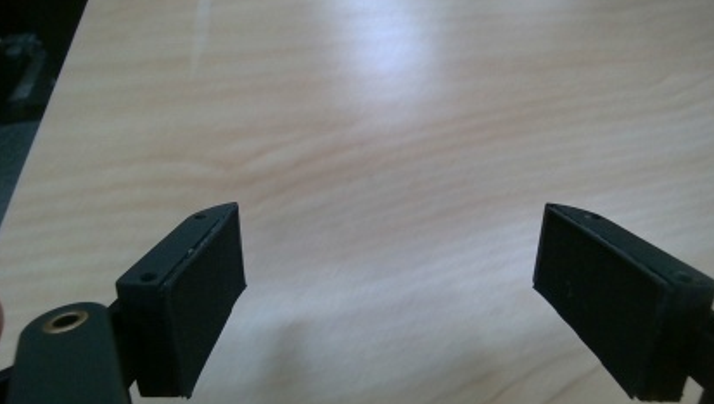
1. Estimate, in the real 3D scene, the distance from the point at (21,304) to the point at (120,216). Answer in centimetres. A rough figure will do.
The distance is about 4 centimetres.
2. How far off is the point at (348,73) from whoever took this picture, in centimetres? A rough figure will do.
Roughly 20 centimetres from the viewpoint.
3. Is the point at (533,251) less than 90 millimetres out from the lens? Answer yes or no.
No.
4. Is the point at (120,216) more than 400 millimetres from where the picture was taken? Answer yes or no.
No.
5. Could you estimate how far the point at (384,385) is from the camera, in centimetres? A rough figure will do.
About 12 centimetres from the camera.
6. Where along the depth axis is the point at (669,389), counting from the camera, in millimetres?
Its depth is about 67 millimetres.
